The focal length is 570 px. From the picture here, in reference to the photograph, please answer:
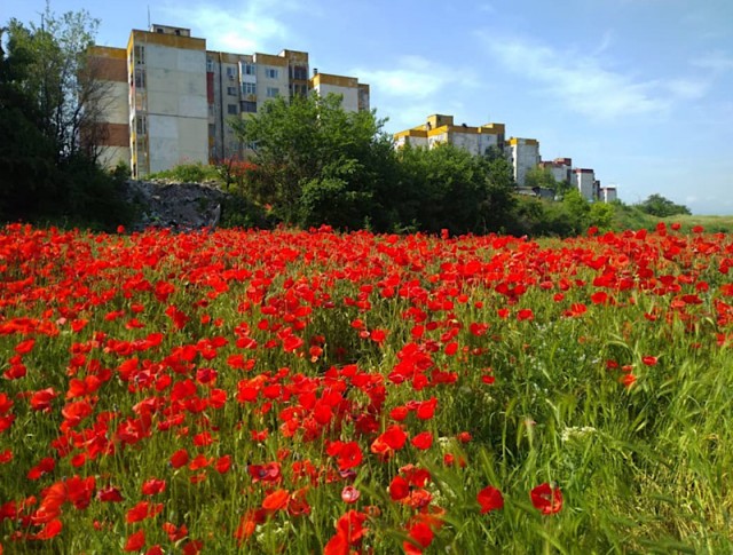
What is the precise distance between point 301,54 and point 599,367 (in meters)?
68.9

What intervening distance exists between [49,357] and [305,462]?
218 cm

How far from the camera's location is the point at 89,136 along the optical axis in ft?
73.7

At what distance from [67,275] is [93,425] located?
301 cm

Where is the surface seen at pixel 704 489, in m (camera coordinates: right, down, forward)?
(1.28, 0.80, 2.16)

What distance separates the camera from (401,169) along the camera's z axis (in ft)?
77.1

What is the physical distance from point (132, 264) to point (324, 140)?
1660 cm

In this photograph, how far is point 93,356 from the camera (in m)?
3.04

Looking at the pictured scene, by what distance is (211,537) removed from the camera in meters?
1.71

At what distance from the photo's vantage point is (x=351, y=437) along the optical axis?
2.13 m

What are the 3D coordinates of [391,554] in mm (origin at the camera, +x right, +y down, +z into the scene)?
(76, 858, 1772)

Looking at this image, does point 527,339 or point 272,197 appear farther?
point 272,197

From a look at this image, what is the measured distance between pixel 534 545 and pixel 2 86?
19.7 meters

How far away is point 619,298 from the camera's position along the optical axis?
396cm

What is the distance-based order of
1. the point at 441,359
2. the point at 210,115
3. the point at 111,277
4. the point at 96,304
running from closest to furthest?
1. the point at 441,359
2. the point at 96,304
3. the point at 111,277
4. the point at 210,115

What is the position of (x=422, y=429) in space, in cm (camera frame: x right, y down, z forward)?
(24, 65, 246)

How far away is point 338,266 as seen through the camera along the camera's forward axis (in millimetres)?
5574

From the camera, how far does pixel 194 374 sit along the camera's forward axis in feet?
10.3

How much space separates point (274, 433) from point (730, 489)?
1756mm

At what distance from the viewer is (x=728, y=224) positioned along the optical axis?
41938mm

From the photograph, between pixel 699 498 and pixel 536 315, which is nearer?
pixel 699 498

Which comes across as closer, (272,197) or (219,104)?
(272,197)

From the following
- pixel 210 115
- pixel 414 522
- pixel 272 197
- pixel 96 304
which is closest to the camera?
pixel 414 522
